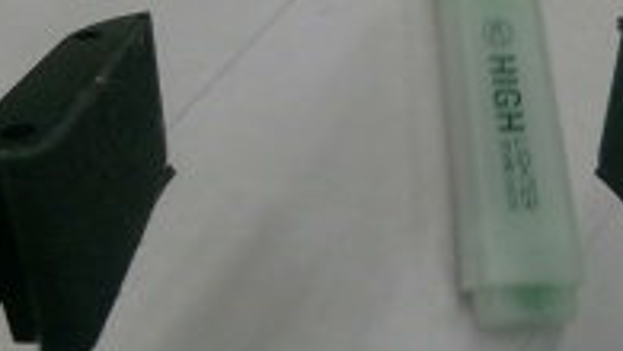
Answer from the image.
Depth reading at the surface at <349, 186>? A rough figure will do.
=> around 16 cm
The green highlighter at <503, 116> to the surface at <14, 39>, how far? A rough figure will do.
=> around 12 cm
